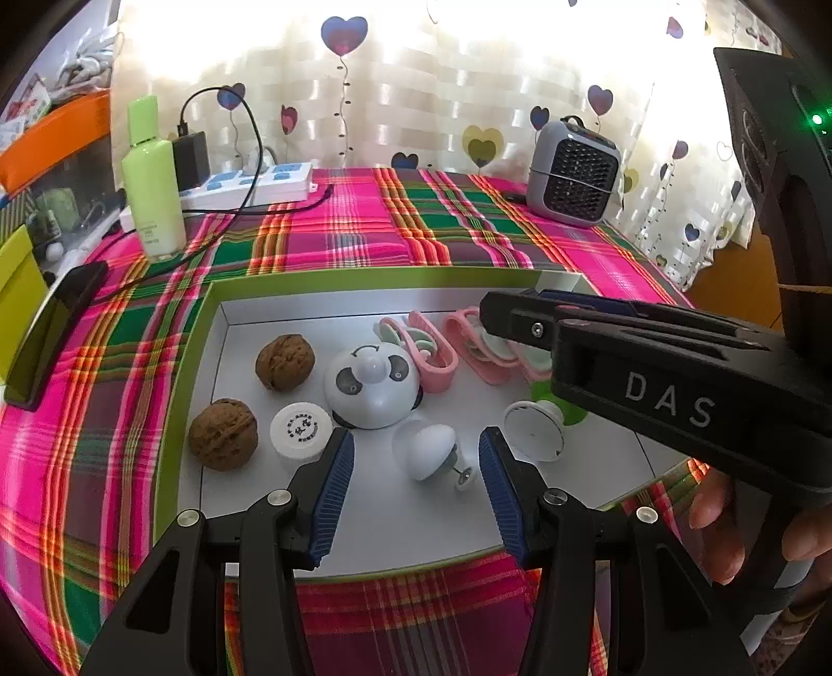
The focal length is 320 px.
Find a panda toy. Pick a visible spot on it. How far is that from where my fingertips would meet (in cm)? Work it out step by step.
Where the fingertips would meet: at (415, 437), depth ≈ 13.1 cm
Panda toy: at (371, 388), depth ≈ 13.8 cm
Ahead = object depth − fingertip depth = 13.8 − 13.1 = 0.7 cm
Right of the fingertips ≈ -1.9 cm
Down from the fingertips ≈ -2.0 cm
Straight-line distance = √(ahead² + right² + down²) = √(0.7² + (-1.9)² + (-2.0)²) = 2.8 cm
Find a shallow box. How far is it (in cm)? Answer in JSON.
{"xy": [193, 344], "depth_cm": 12.3}
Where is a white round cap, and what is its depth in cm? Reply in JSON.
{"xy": [301, 429], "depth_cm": 11.9}
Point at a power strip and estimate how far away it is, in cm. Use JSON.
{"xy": [287, 189], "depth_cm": 28.8}
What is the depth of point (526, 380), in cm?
17.4
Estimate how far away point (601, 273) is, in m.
0.286
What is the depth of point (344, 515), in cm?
11.8
